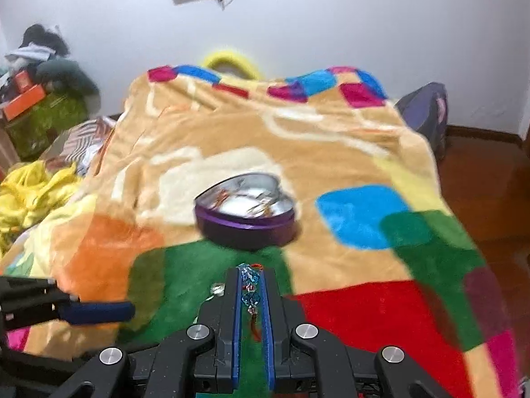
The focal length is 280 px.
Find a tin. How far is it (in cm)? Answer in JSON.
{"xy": [248, 217], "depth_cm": 24.8}
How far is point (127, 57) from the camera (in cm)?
141.3
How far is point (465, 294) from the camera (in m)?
0.187
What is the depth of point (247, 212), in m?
0.280
